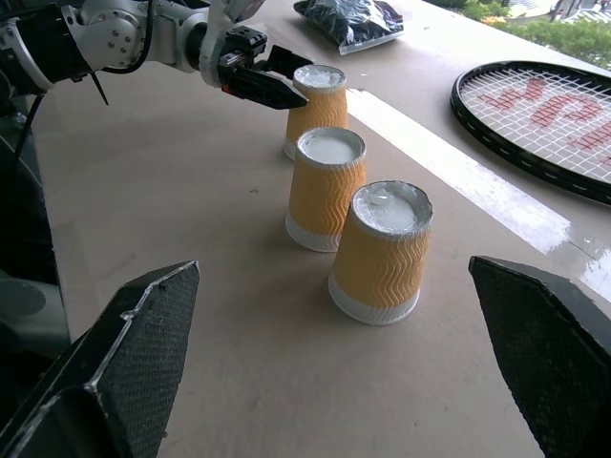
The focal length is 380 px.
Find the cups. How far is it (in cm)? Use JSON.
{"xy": [381, 253], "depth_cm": 24.0}
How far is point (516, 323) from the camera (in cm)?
8.1
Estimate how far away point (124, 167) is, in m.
0.40
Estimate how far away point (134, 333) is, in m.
0.06
